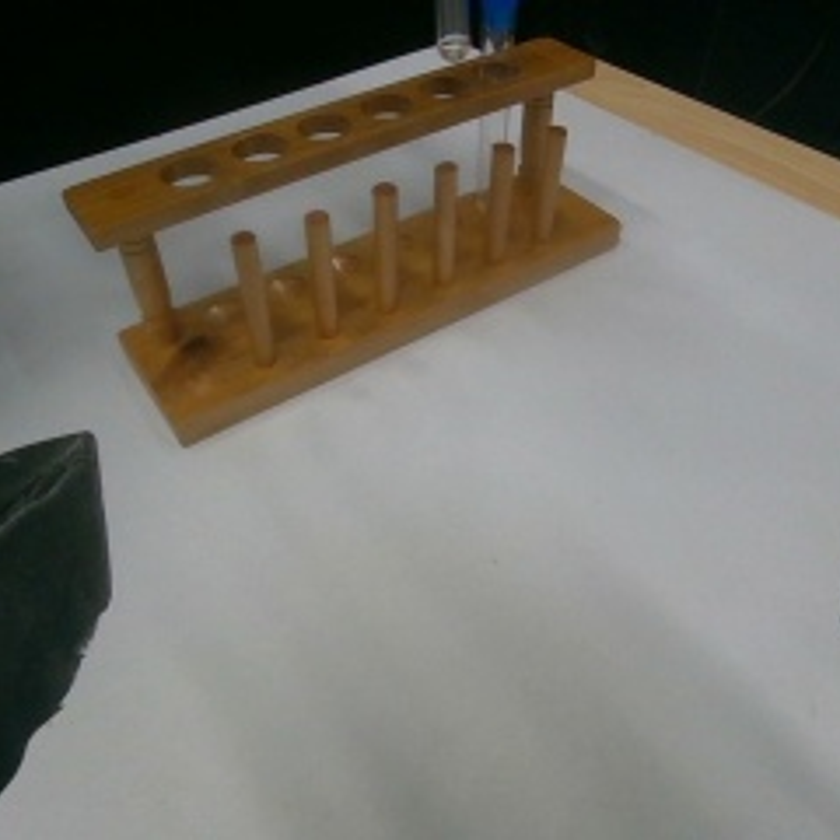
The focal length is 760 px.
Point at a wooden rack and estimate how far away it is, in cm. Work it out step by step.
Location: (232, 351)
Opposite edges: (143, 311), (561, 172)
Apparent span = √((561 - 143)² + (311 - 172)²) = 441 px
Physical span ≈ 19.4 cm
Depth = focal length · physical span / apparent span = 760 · 19.4 / 441 = 33.4 cm
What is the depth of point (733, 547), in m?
0.26
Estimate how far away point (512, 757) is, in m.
0.22
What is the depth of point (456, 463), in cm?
29.5
